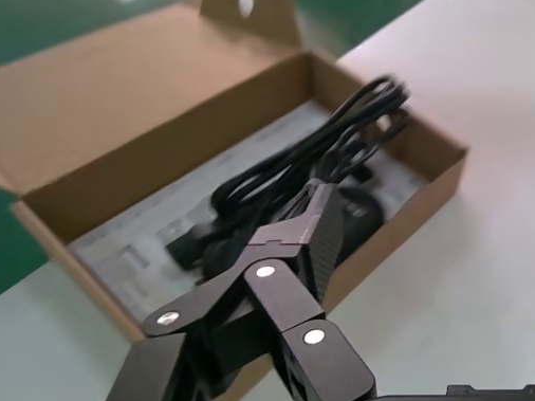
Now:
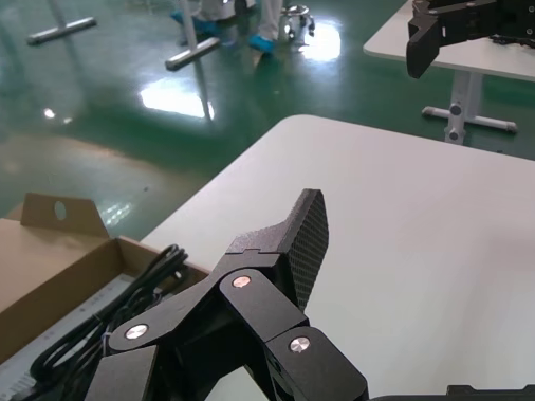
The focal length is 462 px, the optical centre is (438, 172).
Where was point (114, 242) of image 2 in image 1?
[306, 57]
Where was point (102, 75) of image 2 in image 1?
out of view
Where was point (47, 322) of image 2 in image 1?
[225, 142]
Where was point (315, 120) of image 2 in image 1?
out of view
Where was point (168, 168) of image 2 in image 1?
[314, 12]
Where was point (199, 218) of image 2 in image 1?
[395, 53]
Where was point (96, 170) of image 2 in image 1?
hidden
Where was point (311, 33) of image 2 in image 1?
out of view
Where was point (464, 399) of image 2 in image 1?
on the gripper
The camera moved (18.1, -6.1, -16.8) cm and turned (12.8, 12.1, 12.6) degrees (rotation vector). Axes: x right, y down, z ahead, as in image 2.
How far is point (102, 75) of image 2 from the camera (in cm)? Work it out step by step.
Match in image 1: out of view, so can't triangulate
Estimated depth ≈ 273.4 cm
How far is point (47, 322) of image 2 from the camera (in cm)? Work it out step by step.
Match in image 1: (225, 142)
Lens distortion: too large to triangulate
Estimated depth ≈ 49.8 cm
